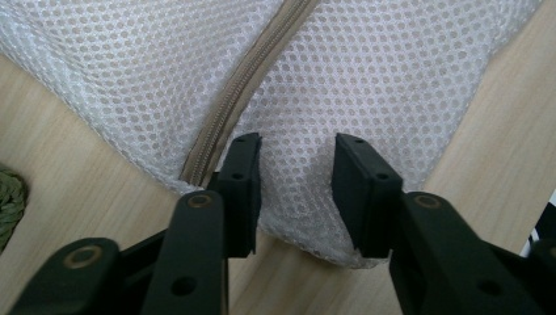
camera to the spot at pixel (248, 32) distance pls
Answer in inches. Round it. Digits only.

4

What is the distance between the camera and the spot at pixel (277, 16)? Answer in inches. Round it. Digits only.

4

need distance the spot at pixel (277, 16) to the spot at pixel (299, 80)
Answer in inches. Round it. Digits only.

1

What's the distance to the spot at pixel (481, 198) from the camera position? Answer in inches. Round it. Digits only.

4

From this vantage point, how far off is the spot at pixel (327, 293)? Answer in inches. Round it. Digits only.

4

